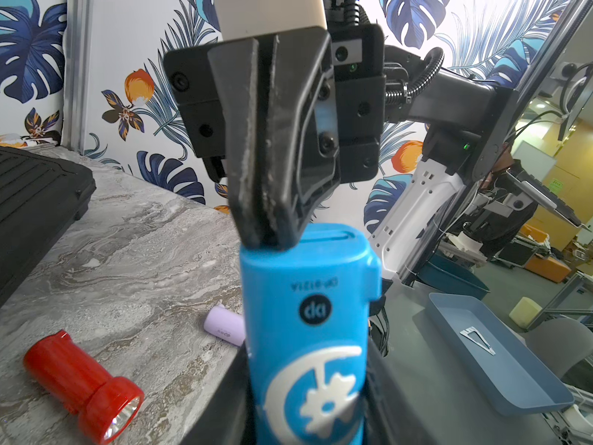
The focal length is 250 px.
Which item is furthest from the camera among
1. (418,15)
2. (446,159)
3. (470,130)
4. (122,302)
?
(418,15)

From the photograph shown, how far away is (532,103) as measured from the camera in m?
0.546

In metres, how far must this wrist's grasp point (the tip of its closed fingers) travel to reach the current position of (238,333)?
0.314

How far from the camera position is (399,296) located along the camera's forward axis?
2.254 feet

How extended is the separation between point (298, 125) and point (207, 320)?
37.5 cm

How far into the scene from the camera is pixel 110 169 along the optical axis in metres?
0.651

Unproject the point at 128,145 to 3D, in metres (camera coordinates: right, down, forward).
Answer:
(-0.468, -0.202, 0.716)

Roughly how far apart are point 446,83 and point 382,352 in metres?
0.436

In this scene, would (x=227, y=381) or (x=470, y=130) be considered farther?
(x=470, y=130)

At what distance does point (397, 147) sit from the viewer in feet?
2.146

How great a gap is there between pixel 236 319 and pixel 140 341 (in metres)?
0.122

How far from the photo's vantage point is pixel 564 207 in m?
0.511

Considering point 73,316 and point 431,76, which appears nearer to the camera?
point 431,76

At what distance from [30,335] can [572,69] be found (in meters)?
0.993

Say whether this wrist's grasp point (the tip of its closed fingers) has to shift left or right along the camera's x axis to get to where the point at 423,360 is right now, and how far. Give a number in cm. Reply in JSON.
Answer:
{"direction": "right", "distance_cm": 26.3}

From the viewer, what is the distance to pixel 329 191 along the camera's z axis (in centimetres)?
9.5

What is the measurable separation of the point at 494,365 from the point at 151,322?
0.713 meters

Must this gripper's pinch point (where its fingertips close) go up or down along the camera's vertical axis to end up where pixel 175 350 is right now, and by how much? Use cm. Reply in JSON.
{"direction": "down", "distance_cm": 11.6}

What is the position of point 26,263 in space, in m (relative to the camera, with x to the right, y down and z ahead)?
(-0.306, 0.043, 0.305)

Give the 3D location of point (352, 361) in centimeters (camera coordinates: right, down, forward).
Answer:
(1.5, 3.5, 6.8)

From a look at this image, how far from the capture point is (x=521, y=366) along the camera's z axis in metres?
0.582

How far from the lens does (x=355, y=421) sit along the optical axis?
7.1 centimetres

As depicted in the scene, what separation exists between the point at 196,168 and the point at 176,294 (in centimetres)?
40.2

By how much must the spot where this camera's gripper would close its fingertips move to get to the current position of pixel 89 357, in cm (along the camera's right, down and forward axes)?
(-22.9, 9.1, 19.5)

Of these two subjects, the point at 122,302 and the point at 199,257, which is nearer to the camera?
the point at 122,302

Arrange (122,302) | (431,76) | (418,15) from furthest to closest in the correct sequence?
(418,15), (122,302), (431,76)

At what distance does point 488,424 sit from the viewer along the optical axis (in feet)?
1.471
